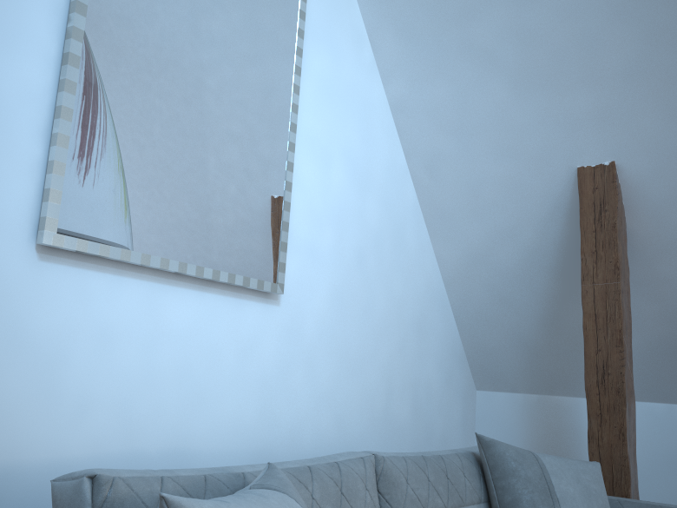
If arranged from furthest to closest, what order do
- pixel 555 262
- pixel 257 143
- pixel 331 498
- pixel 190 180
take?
pixel 555 262, pixel 257 143, pixel 190 180, pixel 331 498

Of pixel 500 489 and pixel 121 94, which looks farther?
pixel 500 489

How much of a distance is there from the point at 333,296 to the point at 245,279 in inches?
22.4

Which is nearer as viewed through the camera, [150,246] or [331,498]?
[331,498]

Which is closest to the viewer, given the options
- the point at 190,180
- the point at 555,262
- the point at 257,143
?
the point at 190,180

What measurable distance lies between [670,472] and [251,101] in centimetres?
248

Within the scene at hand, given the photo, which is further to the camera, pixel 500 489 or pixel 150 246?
pixel 500 489

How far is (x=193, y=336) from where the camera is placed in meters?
2.34

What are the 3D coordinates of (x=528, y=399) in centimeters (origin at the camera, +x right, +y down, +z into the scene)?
(95, 72, 388)

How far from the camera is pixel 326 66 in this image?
9.83 feet

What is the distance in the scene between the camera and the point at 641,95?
2.87 m

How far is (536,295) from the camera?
3.55 meters

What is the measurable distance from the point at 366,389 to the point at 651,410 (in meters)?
1.39

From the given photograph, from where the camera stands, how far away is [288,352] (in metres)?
2.73

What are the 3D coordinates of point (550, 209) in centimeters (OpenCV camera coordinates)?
(90, -19, 329)

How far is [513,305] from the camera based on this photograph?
365 centimetres

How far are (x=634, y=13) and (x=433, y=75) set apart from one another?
0.82 metres

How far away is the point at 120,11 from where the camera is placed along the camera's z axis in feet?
6.90

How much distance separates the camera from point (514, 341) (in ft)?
12.3

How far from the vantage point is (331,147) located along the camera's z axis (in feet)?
9.85

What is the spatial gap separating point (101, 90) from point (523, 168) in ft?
6.11

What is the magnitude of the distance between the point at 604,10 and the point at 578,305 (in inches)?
51.8

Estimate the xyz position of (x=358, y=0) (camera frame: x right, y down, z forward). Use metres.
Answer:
(0.09, -1.06, 3.20)
